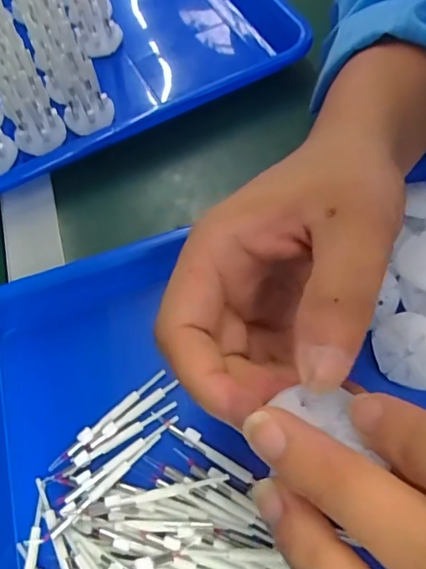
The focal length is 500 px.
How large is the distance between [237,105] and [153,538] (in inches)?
11.65

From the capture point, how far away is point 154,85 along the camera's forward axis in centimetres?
38.2

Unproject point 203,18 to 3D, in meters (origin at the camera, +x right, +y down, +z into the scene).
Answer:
(-0.009, -0.236, 0.428)

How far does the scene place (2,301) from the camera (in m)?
0.282

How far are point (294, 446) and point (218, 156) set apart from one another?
0.261 meters

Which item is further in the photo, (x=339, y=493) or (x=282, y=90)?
(x=282, y=90)

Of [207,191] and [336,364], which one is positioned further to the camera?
[207,191]

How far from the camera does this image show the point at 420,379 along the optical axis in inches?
10.20

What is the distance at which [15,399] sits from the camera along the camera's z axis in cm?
27.9

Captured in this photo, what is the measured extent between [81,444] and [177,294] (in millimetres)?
124

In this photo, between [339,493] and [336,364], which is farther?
[336,364]

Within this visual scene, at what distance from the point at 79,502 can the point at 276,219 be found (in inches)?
6.63

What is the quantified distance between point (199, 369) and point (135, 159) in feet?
0.761

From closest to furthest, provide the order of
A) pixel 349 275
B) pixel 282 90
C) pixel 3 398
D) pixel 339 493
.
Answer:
pixel 339 493, pixel 349 275, pixel 3 398, pixel 282 90

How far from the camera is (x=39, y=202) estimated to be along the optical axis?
34.3 centimetres

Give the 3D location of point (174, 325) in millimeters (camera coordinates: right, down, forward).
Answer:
(-15, 15, 181)

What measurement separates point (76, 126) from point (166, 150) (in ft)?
0.232

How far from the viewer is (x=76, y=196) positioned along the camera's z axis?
35.2 cm

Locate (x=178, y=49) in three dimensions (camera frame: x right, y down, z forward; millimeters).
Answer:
(-29, -198, 405)

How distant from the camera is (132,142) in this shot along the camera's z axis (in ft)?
1.194

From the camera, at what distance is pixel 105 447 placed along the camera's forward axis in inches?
10.32

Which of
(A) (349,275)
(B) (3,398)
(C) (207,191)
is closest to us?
(A) (349,275)

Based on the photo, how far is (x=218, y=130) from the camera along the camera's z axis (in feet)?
1.225
